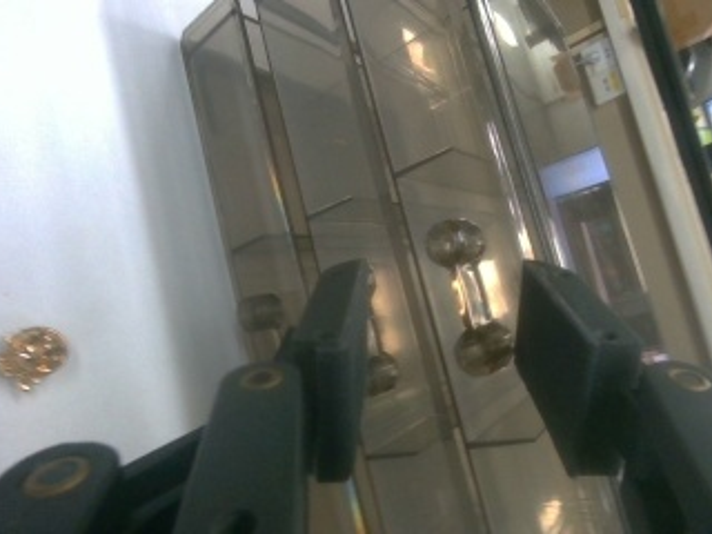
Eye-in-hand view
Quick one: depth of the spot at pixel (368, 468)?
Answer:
0.137 meters or so.
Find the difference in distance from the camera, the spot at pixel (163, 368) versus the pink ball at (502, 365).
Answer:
I can't answer that: there isn't a pink ball in the photo.
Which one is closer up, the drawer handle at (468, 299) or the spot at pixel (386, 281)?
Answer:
I'd say the drawer handle at (468, 299).
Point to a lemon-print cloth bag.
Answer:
This image doesn't seem to have a lemon-print cloth bag in it.
